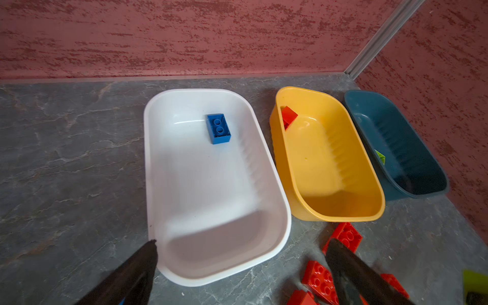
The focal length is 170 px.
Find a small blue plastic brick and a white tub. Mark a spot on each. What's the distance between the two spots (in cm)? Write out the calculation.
Small blue plastic brick: pixel (219, 132), depth ≈ 30.0 cm
White tub: pixel (219, 216), depth ≈ 25.5 cm
Offset in the image plane ≈ 12.1 cm
Depth offset = 30.0 - 25.5 = 4.5 cm
Distance = √(offset in the image plane² + depth offset²) = √(12.1² + 4.5²) = 12.9 cm
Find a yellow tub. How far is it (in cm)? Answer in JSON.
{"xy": [328, 176], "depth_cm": 34.6}
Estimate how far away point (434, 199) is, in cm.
39.8
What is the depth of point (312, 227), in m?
0.289
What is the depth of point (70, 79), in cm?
30.3
